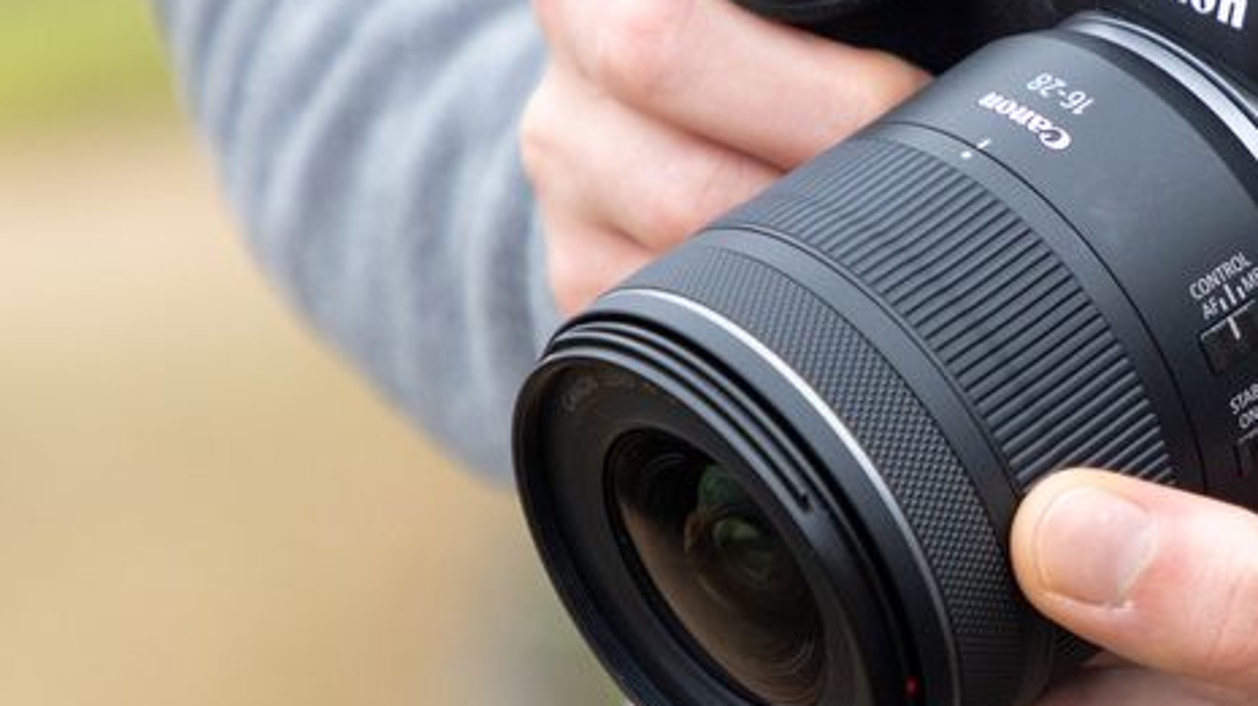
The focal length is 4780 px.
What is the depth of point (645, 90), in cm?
69.4
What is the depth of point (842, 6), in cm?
69.9
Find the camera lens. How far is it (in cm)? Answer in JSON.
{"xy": [940, 401], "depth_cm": 62.4}
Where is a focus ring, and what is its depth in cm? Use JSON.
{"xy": [896, 458], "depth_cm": 61.6}
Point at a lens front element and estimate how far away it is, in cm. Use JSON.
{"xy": [718, 569], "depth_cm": 65.8}
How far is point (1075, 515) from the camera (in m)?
0.60
